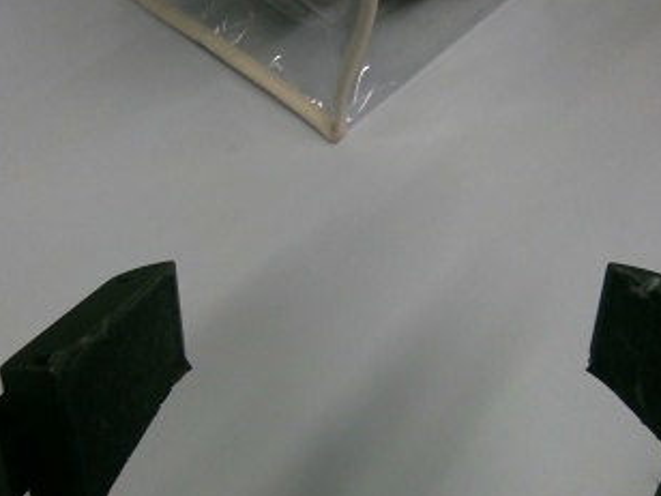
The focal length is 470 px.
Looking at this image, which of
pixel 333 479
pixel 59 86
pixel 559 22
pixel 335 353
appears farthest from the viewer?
pixel 559 22

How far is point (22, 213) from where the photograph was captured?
23.6cm

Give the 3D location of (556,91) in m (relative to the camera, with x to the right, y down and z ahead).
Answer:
(0.143, -0.099, 0.290)

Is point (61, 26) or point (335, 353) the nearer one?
point (335, 353)

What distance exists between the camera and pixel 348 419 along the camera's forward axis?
197 mm

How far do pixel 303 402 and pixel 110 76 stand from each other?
22.1 cm

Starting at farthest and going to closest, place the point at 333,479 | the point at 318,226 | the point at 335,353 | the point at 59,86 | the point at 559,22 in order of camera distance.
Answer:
the point at 559,22
the point at 59,86
the point at 318,226
the point at 335,353
the point at 333,479

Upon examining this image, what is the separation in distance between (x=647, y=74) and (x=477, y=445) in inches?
10.60

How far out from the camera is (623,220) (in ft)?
0.815

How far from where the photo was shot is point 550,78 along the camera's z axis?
29.5 cm

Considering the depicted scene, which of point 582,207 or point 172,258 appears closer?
point 172,258

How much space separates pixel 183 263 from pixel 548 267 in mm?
182

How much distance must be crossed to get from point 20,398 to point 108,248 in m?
0.179

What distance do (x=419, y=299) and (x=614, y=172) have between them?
14.5 cm

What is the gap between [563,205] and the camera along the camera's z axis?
0.824 feet

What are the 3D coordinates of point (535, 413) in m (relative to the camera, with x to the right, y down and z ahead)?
(0.090, 0.073, 0.201)

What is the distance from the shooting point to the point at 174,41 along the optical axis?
0.295 metres

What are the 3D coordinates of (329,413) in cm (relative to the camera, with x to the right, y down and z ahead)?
(0.0, 7.0, 19.8)

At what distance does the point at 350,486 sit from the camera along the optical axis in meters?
0.185

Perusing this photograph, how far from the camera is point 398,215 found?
9.60 inches

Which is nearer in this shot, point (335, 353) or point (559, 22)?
point (335, 353)

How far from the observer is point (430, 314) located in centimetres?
22.0

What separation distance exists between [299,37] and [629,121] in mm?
214
